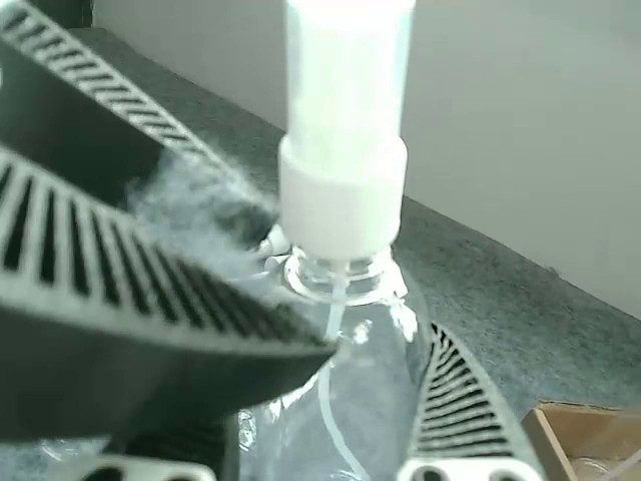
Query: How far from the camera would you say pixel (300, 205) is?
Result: That's 3.3 inches.
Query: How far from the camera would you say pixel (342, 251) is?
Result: That's 3.4 inches.
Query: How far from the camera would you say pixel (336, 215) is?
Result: That's 3.2 inches.
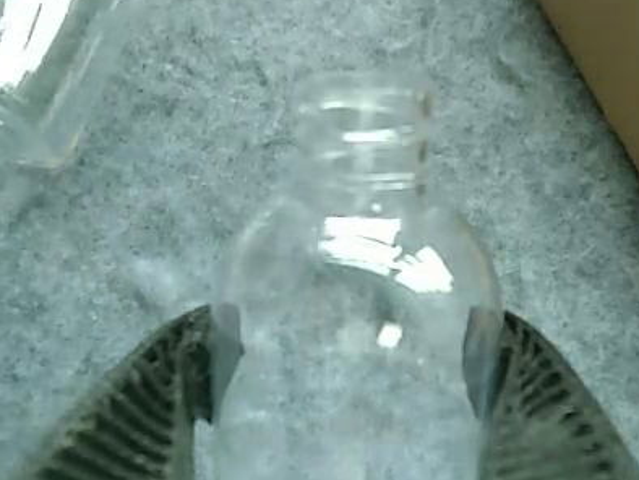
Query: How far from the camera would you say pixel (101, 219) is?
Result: That's 6.9 inches.
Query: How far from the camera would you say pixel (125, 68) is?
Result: That's 7.4 inches.
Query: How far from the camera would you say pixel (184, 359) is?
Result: That's 4.2 inches.
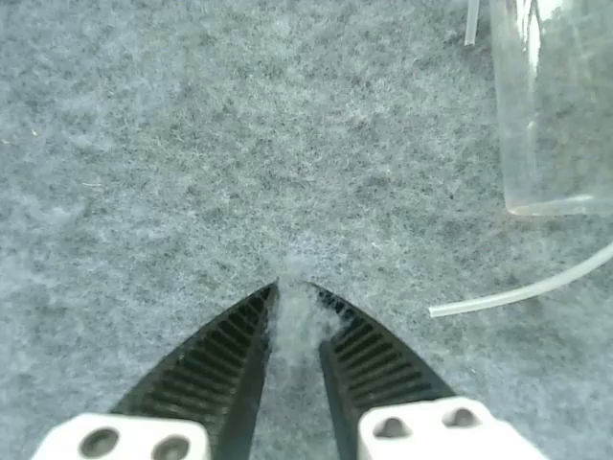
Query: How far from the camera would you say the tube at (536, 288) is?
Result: That's 5.1 inches.
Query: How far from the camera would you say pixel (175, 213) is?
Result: That's 5.4 inches.
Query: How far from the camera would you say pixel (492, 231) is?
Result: That's 5.2 inches.
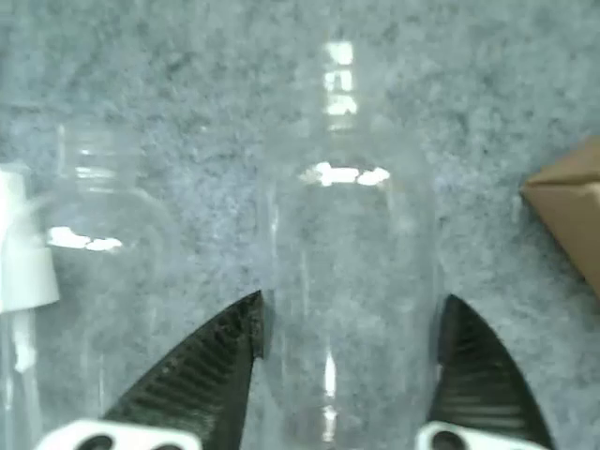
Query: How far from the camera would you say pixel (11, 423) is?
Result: That's 5.5 inches.
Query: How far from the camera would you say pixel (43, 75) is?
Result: That's 5.1 inches.
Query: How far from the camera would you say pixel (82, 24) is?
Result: That's 5.0 inches.
